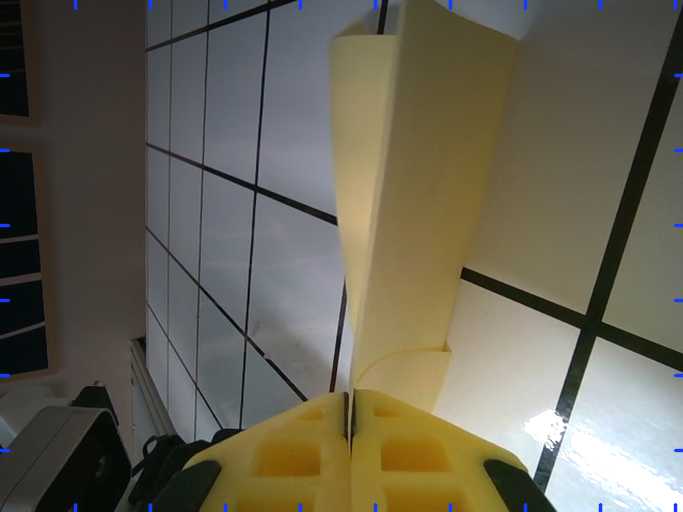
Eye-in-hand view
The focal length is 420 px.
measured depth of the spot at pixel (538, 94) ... 11.2 centimetres
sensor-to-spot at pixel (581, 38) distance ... 10.3 centimetres
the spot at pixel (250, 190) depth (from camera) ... 26.4 centimetres
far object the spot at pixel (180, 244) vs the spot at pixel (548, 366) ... the spot at pixel (180, 244)
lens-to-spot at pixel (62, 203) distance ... 54.8 centimetres
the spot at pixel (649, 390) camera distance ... 9.6 centimetres
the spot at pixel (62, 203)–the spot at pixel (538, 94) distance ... 60.6 centimetres
